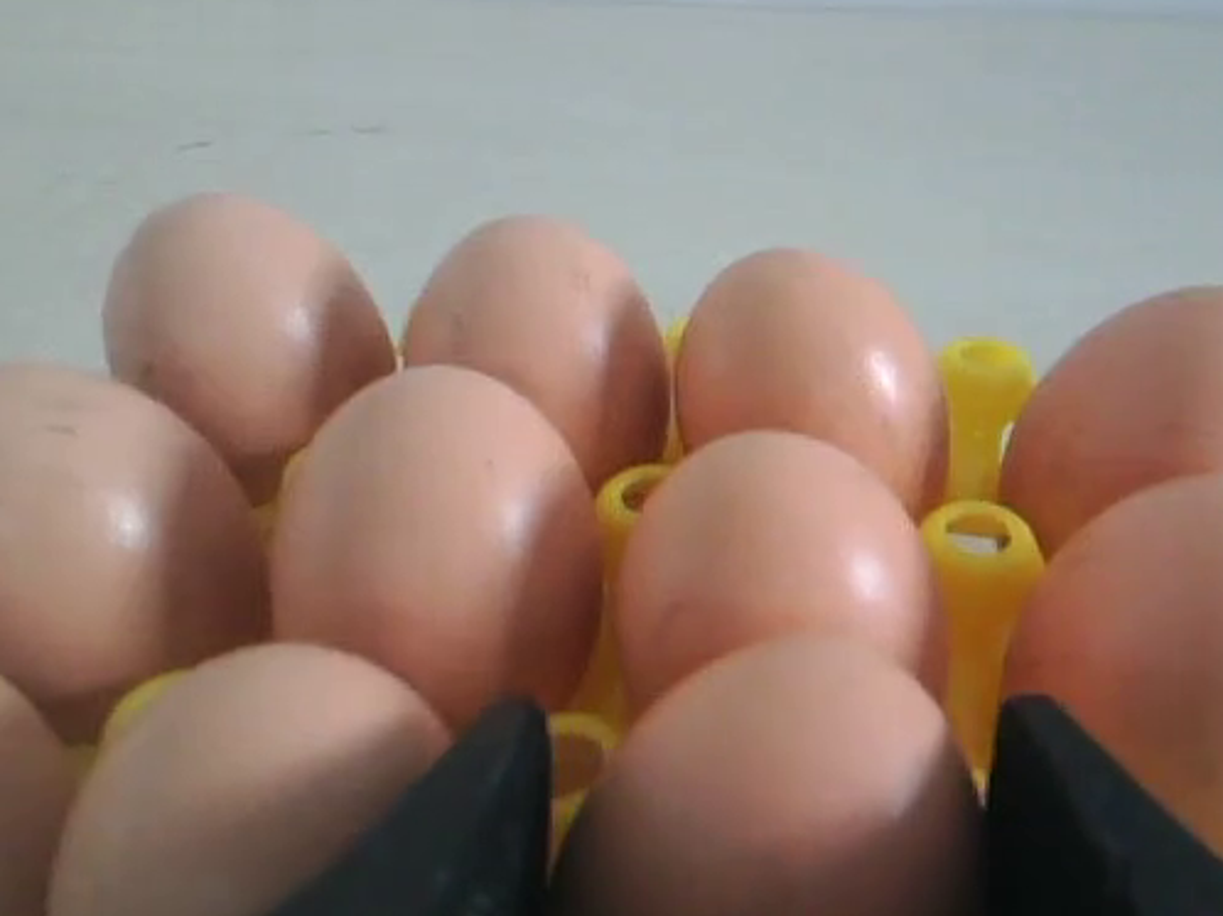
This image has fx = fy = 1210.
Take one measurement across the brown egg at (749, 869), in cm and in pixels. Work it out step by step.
Real size ~ 3.7 cm
Edges: (558, 869), (981, 869)
Size in the image = 981 - 558 = 423 px
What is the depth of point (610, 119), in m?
0.37
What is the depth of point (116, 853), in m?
0.11
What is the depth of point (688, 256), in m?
0.31
